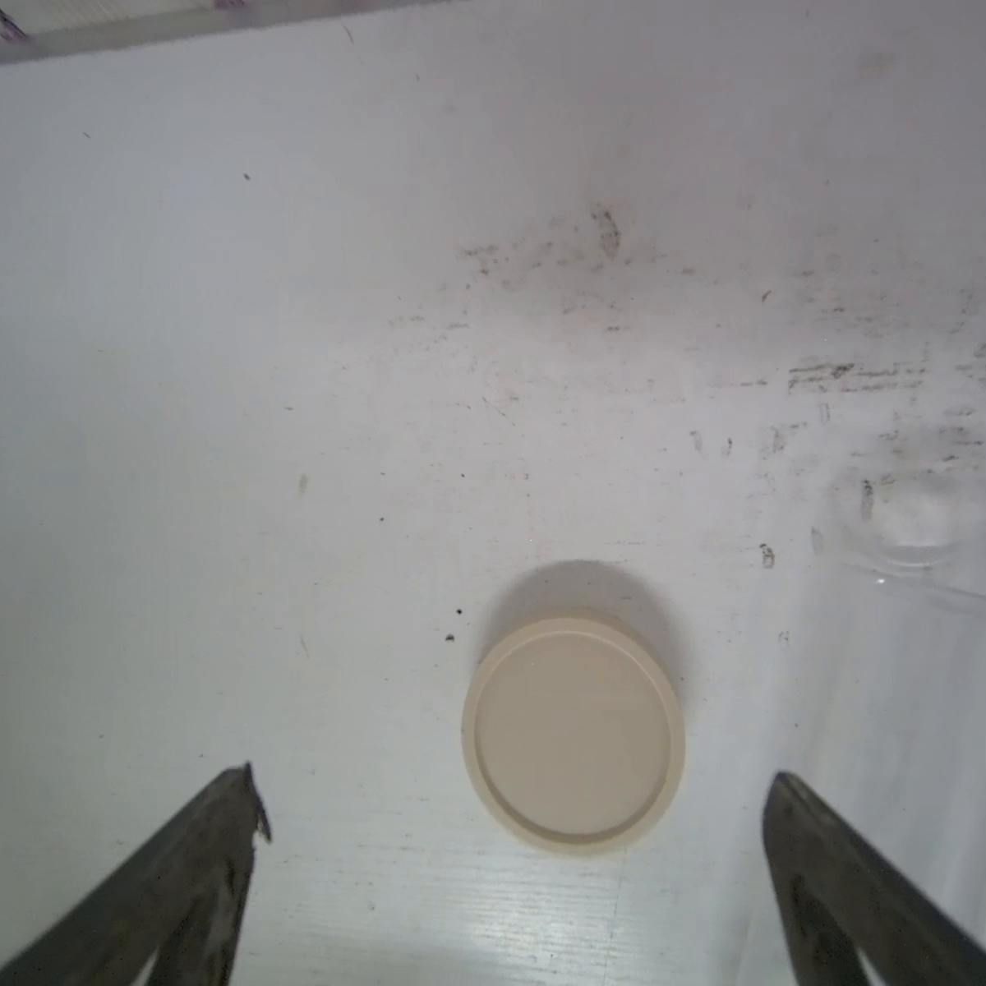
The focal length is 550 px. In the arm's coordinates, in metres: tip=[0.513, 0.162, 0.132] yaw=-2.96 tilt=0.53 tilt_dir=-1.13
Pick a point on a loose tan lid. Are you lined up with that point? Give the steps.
Loose tan lid: at (573, 734)
Going straight down, the gripper lands at: (552, 655)
Error right in the picture ≈ 0.007 m
Error up in the picture ≈ -0.027 m
Picture right, in the arm's axes = (cos(yaw), sin(yaw)) = (cos(-2.96), sin(-2.96)) = (-0.984, -0.181)
Picture up, in the arm's axes = (-sin(yaw), cos(yaw)) = (0.181, -0.984)
Move = error right × picture right + error up × picture up = 0.007 × (-0.984, -0.181) + (-0.027) × (0.181, -0.984) = (-0.012, 0.025) m
New position = tip + move = (0.513, 0.162) + (-0.012, 0.025) = (0.501, 0.187) m
Distance to move = √((-0.012)² + 0.025²) = 0.028 m
Lined up (within 0.02 m)? 0.028 ≥ 0.02, so no
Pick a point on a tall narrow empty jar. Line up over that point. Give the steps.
Tall narrow empty jar: at (923, 683)
Going straight down, the gripper lands at: (552, 655)
Error right in the picture ≈ 0.131 m
Error up in the picture ≈ -0.007 m
Picture right, in the arm's axes = (cos(yaw), sin(yaw)) = (cos(-2.96), sin(-2.96)) = (-0.984, -0.181)
Picture up, in the arm's axes = (-sin(yaw), cos(yaw)) = (0.181, -0.984)
Move = error right × picture right + error up × picture up = 0.131 × (-0.984, -0.181) + (-0.007) × (0.181, -0.984) = (-0.130, -0.017) m
New position = tip + move = (0.513, 0.162) + (-0.130, -0.017) = (0.383, 0.145) m
Distance to move = √((-0.130)² + (-0.017)²) = 0.131 m
Lined up before moving (within 0.02 m)? 0.131 ≥ 0.02, so no
